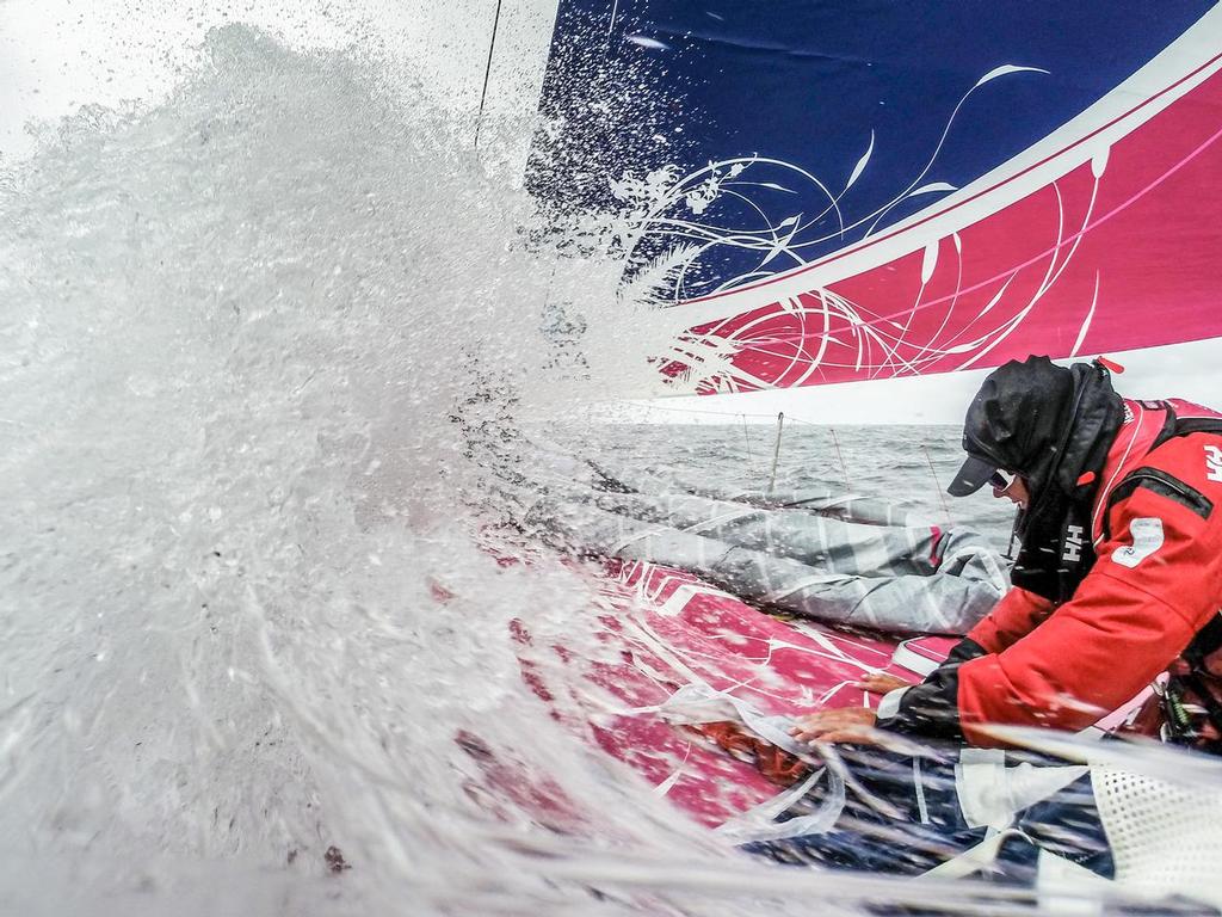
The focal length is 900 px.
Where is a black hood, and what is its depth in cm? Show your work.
Location: (1049, 460)
Edges: (1038, 357), (1054, 599)
Apparent span = √((1054 - 1038)² + (599 - 357)²) = 243 px
Real span ≈ 37.3 cm
Distance = focal length × real span / apparent span = 900 × 37.3 / 243 = 138.1 cm
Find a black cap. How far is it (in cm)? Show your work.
Location: (1013, 420)
Edges: (957, 496), (1057, 365)
Apparent span = √((1057 - 957)² + (496 - 365)²) = 165 px
Real span ≈ 25.2 cm
Distance = focal length × real span / apparent span = 900 × 25.2 / 165 = 137.5 cm
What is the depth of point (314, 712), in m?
1.056
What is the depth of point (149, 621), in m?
1.096
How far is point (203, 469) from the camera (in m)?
1.324
